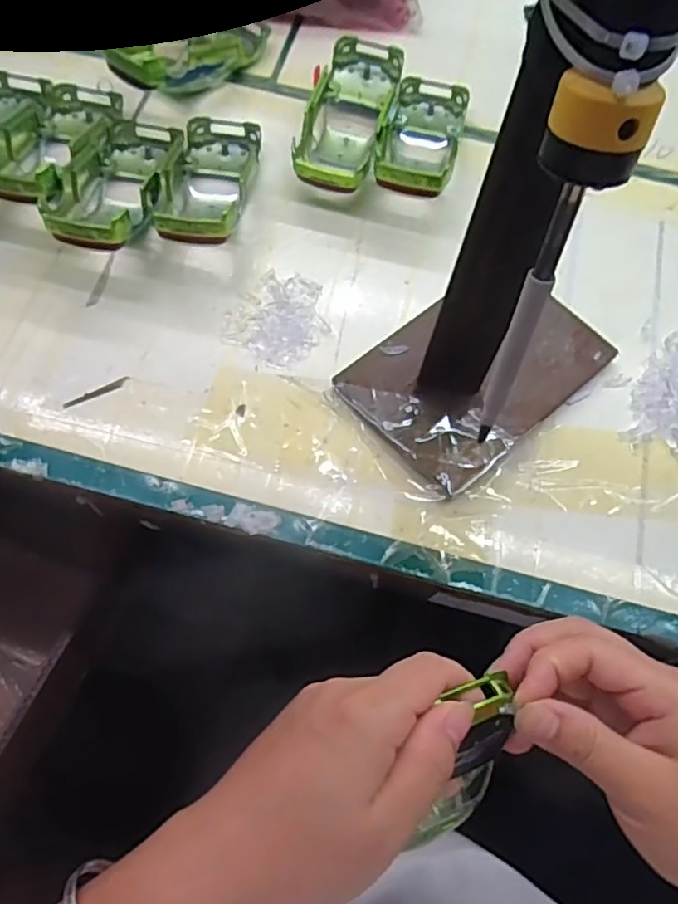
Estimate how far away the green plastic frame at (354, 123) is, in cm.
43.9
